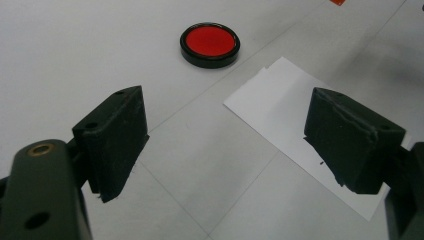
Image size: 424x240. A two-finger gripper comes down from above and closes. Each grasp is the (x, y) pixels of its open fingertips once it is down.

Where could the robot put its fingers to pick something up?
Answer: [[171, 44], [247, 51]]

